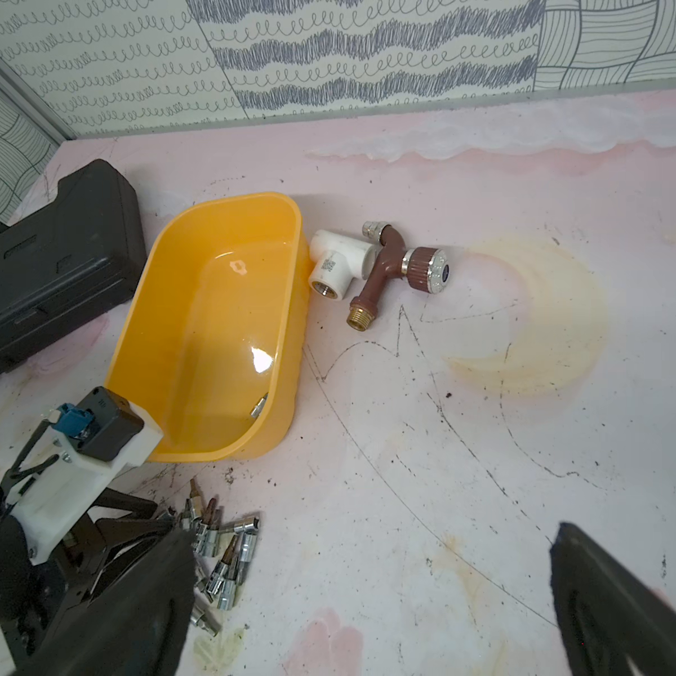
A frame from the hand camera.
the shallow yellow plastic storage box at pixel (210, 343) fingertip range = 34.6 centimeters
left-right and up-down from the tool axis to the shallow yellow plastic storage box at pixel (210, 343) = 16.8 centimeters to the left / 10.1 centimeters down
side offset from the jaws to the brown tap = 4.4 centimeters to the right
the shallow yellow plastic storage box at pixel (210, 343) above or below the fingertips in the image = above
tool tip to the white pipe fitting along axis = 29.3 centimeters
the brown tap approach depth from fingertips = 26.4 centimeters
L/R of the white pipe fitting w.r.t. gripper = left
